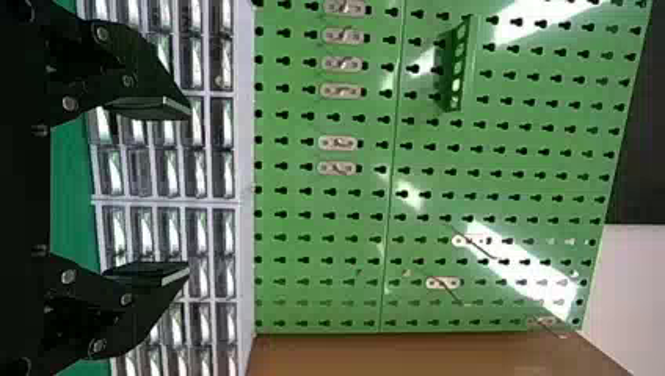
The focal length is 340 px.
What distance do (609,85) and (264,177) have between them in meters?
0.76

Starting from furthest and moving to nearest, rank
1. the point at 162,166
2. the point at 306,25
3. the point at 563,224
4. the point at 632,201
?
the point at 632,201, the point at 563,224, the point at 306,25, the point at 162,166

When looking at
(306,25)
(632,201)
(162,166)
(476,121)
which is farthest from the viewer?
(632,201)

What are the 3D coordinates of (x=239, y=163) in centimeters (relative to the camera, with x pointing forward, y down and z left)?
(55.4, -4.5, 15.5)

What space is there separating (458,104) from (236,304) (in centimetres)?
54.5

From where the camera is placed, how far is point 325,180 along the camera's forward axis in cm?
71.8

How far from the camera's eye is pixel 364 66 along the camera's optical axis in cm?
69.2

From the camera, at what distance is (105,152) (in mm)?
518

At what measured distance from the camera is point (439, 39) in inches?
26.67

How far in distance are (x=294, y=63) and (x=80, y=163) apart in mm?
402

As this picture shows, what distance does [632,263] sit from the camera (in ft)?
3.12

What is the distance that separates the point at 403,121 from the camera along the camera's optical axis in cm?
70.9

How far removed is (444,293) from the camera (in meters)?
0.79

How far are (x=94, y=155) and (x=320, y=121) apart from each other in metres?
0.39

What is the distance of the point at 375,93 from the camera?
68.8 centimetres

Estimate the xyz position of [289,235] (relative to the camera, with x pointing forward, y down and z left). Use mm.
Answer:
(738, 97, 97)

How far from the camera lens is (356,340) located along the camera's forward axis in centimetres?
79.7

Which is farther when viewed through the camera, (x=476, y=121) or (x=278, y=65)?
(x=476, y=121)

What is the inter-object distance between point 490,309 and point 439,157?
0.40 meters

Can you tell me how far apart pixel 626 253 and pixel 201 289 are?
110.9 cm

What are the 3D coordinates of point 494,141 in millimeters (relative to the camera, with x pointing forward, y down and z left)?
(727, -107, -346)

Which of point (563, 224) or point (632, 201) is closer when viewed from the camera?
point (563, 224)

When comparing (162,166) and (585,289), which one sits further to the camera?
(585,289)
